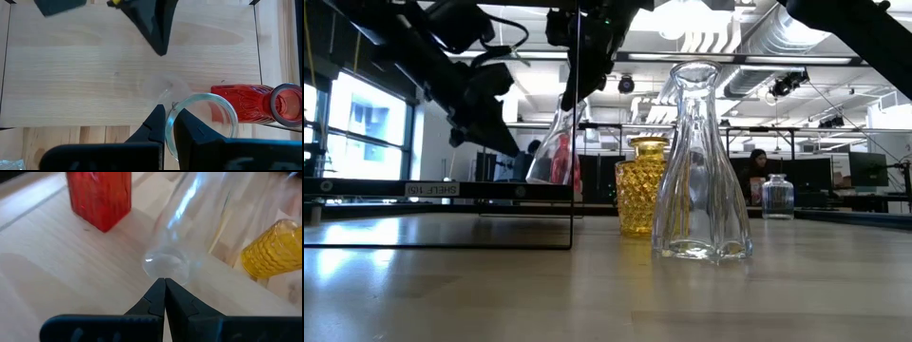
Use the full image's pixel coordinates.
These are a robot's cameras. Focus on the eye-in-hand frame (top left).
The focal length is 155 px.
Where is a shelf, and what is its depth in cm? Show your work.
Location: (85, 76)
Edge pixels: (5, 63), (257, 63)
Size in the image = 257 - 5 = 252 px
Actual size ≈ 40.0 cm
Depth = focal length · actual size / size in the image = 155 · 40.0 / 252 = 24.6 cm
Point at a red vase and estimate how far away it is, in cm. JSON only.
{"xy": [252, 105], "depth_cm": 16.3}
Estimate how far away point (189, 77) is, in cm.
24.4
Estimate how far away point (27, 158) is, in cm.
26.4
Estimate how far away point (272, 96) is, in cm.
13.4
